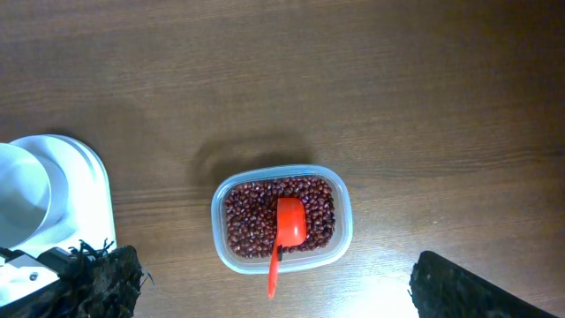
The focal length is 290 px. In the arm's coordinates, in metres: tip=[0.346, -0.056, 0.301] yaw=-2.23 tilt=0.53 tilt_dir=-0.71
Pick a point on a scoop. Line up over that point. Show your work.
Scoop: at (290, 220)
Going straight down, the gripper lands at: (274, 208)
Offset right in the image ≈ 0.018 m
Offset up in the image ≈ -0.013 m
Image right, in the arm's axes = (cos(yaw), sin(yaw)) = (cos(-2.23), sin(-2.23)) = (-0.612, -0.790)
Image up, in the arm's axes = (-sin(yaw), cos(yaw)) = (0.790, -0.612)
Move = offset right · image right + offset up · image up = 0.018 · (-0.612, -0.790) + (-0.013) · (0.790, -0.612) = (-0.021, -0.006) m
Goal = tip + move = (0.346, -0.056) + (-0.021, -0.006) = (0.325, -0.062) m
Length of the move = √((-0.021)² + (-0.006)²) = 0.022 m
Lined up already (within 0.02 m)? 0.022 ≥ 0.02, so no
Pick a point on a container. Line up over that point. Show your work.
Container: at (347, 220)
Going straight down, the gripper lands at: (274, 208)
Offset right in the image ≈ 0.085 m
Offset up in the image ≈ -0.013 m
Image right, in the arm's axes = (cos(yaw), sin(yaw)) = (cos(-2.23), sin(-2.23)) = (-0.612, -0.790)
Image up, in the arm's axes = (-sin(yaw), cos(yaw)) = (0.790, -0.612)
Move = offset right · image right + offset up · image up = 0.085 · (-0.612, -0.790) + (-0.013) · (0.790, -0.612) = (-0.062, -0.059) m
Goal = tip + move = (0.346, -0.056) + (-0.062, -0.059) = (0.284, -0.115) m
Length of the move = √((-0.062)² + (-0.059)²) = 0.086 m
Lined up already (within 0.02 m)? 0.086 ≥ 0.02, so no
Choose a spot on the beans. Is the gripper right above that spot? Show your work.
Beans: at (252, 216)
Going straight down, the gripper lands at: (274, 208)
Offset right in the image ≈ -0.028 m
Offset up in the image ≈ -0.011 m
Image right, in the arm's axes = (cos(yaw), sin(yaw)) = (cos(-2.23), sin(-2.23)) = (-0.612, -0.790)
Image up, in the arm's axes = (-sin(yaw), cos(yaw)) = (0.790, -0.612)
Move = offset right · image right + offset up · image up = -0.028 · (-0.612, -0.790) + (-0.011) · (0.790, -0.612) = (0.008, 0.029) m
Goal = tip + move = (0.346, -0.056) + (0.008, 0.029) = (0.354, -0.027) m
Length of the move = √(0.008² + 0.029²) = 0.030 m
Lined up (within 0.02 m)? 0.030 ≥ 0.02, so no
